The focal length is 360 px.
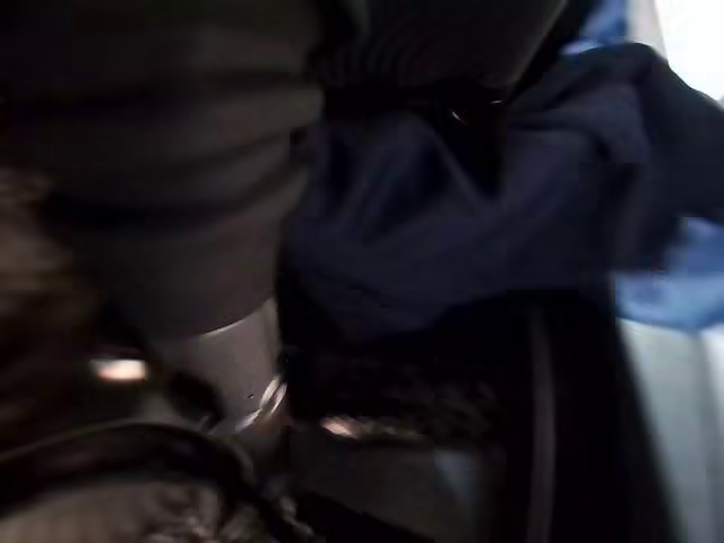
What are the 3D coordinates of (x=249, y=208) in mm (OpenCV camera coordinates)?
(-20, -17, 75)

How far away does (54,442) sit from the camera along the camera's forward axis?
127 millimetres

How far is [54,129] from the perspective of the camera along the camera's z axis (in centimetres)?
6.8

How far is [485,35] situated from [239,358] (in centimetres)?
9.2

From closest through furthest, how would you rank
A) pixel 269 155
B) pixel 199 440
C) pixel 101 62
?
1. pixel 101 62
2. pixel 269 155
3. pixel 199 440

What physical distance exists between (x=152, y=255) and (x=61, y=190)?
0.028 m

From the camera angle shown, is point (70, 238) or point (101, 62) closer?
point (101, 62)

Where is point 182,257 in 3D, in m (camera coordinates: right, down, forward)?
(-0.034, -0.007, 0.075)

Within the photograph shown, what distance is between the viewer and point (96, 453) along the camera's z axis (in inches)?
5.08

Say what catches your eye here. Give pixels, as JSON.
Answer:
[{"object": "dark blue garment", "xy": [475, 215]}]

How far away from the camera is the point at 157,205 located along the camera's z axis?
0.222ft

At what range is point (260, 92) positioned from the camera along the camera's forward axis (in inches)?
2.44

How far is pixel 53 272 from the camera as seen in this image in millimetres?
118

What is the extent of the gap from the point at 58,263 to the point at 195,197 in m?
0.081

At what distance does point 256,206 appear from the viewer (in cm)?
7.6

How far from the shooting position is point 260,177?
7.4 cm

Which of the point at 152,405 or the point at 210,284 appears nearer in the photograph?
the point at 210,284
